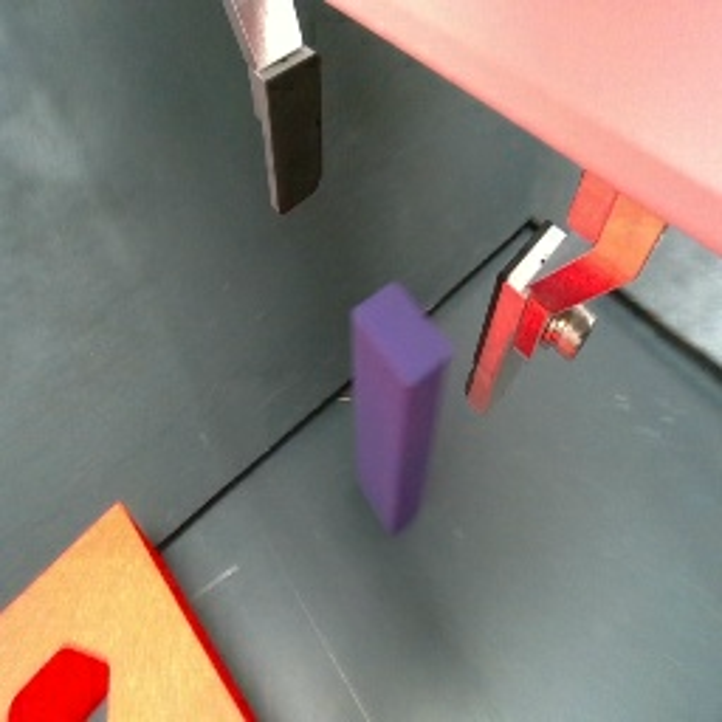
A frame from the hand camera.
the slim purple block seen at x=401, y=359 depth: 15.0 cm
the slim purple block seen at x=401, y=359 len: 9.9 cm
